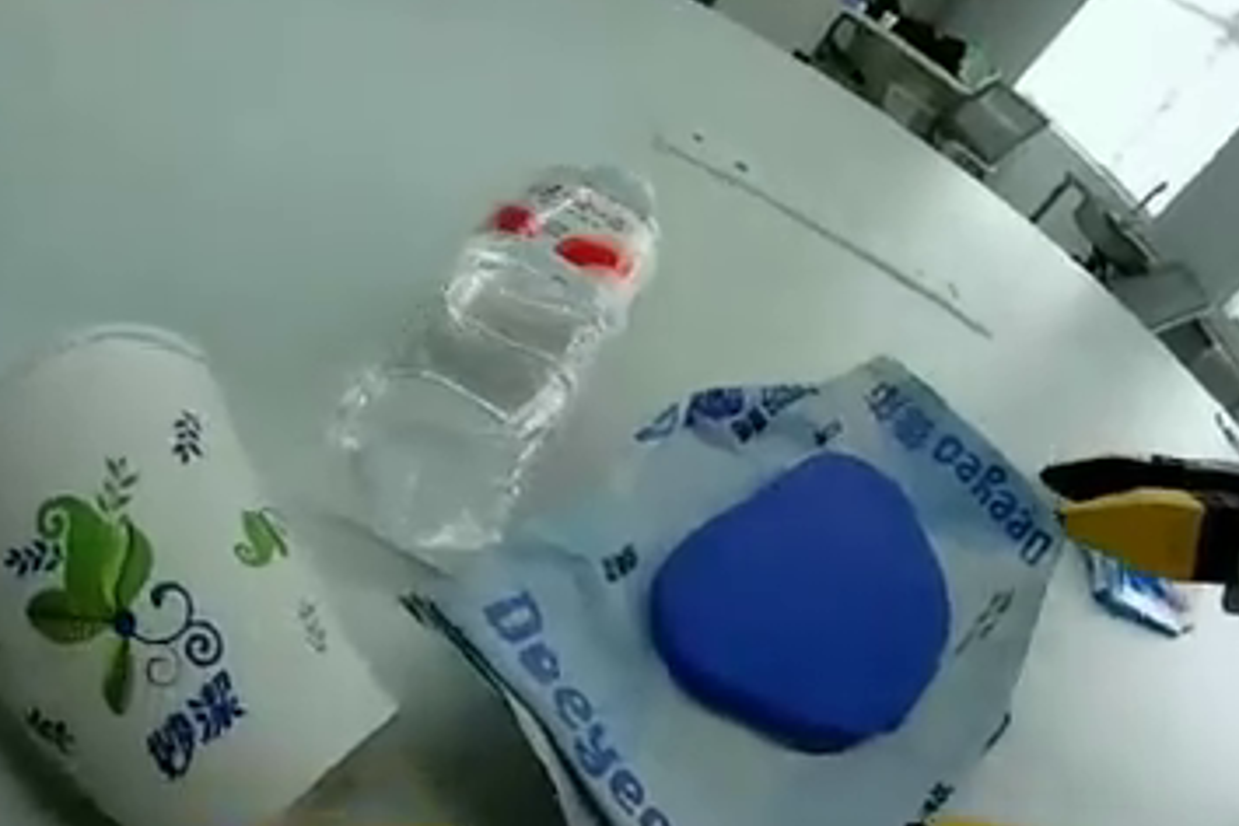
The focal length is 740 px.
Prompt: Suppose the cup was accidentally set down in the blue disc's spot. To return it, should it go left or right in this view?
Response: Left.

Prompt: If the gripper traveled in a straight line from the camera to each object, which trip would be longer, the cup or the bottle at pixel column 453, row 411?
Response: The bottle.

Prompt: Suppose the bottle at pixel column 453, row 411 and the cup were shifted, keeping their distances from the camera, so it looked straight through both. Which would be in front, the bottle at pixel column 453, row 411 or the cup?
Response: The cup.

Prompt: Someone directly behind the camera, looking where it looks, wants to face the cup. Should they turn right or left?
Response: Left.

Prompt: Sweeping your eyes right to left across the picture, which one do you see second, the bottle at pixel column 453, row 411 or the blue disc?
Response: The bottle.

